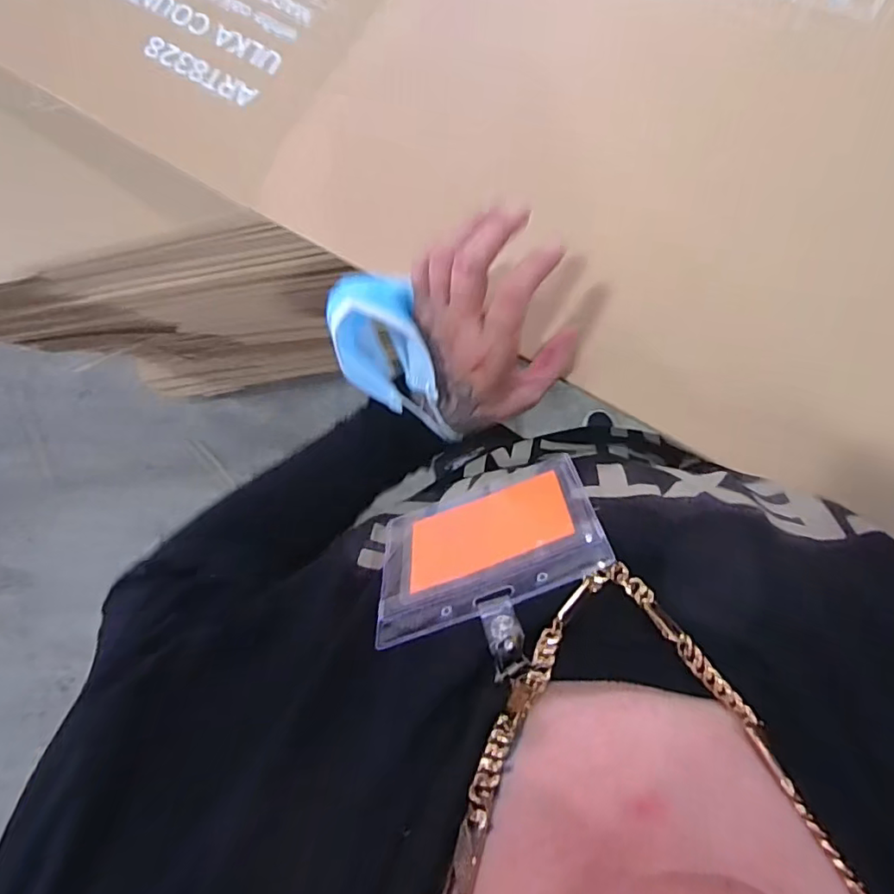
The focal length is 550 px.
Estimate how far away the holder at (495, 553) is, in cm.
24.3
